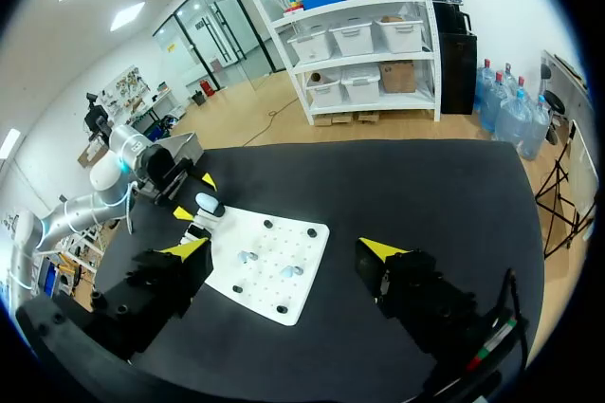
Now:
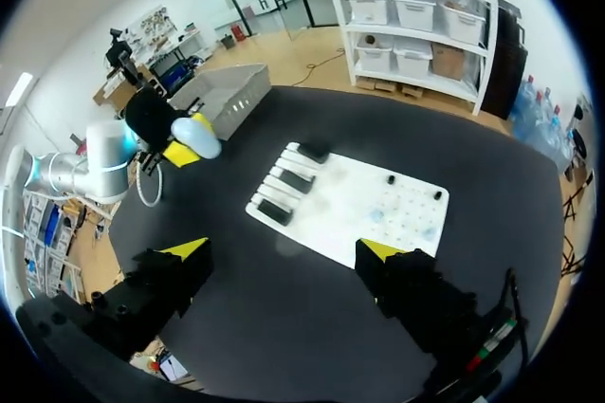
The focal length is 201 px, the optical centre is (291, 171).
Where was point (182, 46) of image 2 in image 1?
[156, 107]
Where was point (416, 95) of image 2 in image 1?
[373, 119]
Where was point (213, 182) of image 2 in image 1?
[158, 237]
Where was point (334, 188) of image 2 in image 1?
[227, 235]
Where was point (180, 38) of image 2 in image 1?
[154, 98]
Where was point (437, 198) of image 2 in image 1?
[312, 235]
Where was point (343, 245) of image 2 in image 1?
[229, 281]
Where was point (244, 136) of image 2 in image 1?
[179, 198]
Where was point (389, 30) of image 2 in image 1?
[332, 63]
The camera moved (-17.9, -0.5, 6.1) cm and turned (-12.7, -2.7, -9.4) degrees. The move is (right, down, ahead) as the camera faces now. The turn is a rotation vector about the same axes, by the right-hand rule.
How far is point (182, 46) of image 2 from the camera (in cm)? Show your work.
Match in image 1: (156, 107)
Lens distortion: too large to triangulate
Estimated depth ≈ 319.2 cm
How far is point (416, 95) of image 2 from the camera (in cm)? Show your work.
Match in image 1: (373, 119)
Lens distortion: too large to triangulate
Estimated depth ≈ 130.8 cm
